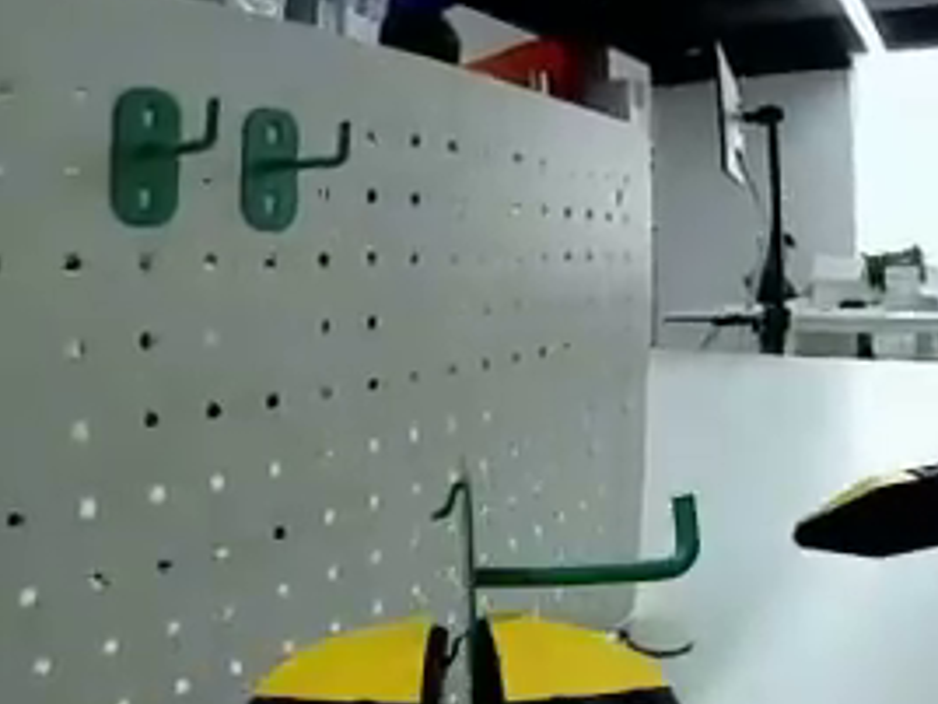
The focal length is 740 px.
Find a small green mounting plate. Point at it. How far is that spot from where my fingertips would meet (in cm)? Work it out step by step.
Where the fingertips would meet: pixel (431, 560), depth: about 12.4 cm
Small green mounting plate: pixel (271, 134), depth: about 26.3 cm
Forward = object depth - fingertip depth = 26.3 - 12.4 = 13.9 cm
Right of the fingertips: about -6.1 cm
Down from the fingertips: about -10.1 cm
Straight-line distance = sqrt(forward^2 + right^2 + down^2) = sqrt(13.9^2 + (-6.1)^2 + (-10.1)^2) = 18.2 cm
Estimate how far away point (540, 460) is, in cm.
40.5
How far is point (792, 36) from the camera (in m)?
4.962
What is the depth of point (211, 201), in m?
0.244
